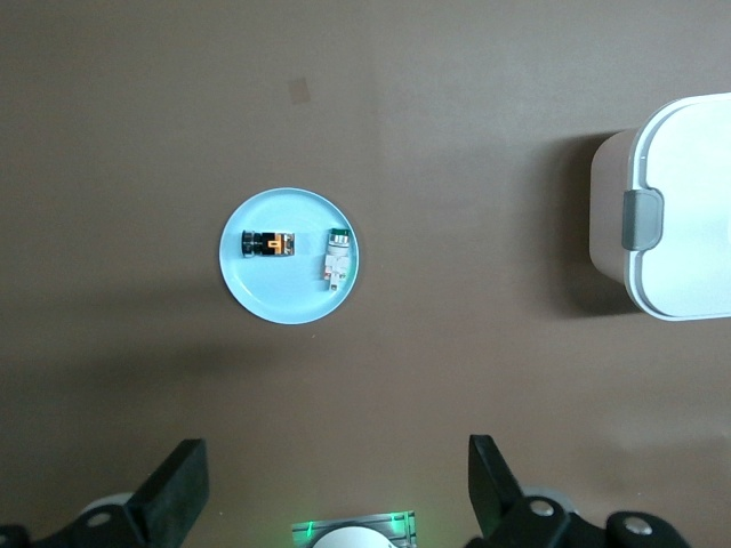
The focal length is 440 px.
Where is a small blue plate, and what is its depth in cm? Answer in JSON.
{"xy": [287, 307], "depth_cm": 62.1}
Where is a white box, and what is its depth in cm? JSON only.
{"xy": [685, 206], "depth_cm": 46.2}
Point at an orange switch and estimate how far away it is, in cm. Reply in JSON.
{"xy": [268, 242], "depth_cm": 57.0}
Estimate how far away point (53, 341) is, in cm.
61.8
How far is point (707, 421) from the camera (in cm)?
69.2
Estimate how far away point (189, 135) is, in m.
0.567
